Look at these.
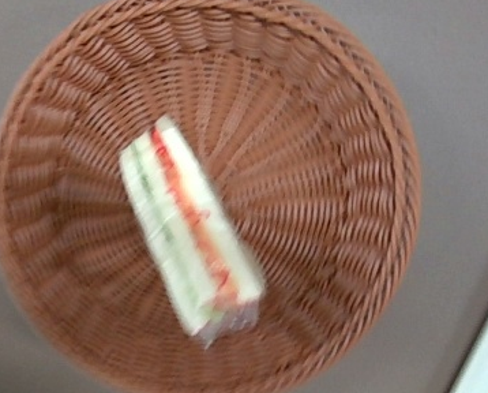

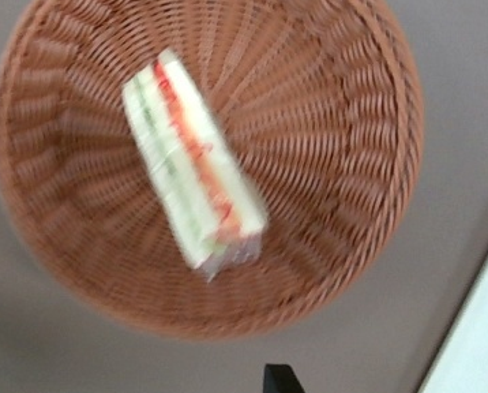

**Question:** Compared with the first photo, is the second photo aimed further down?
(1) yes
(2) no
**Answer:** (1)

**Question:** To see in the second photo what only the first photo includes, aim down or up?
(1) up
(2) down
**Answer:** (1)

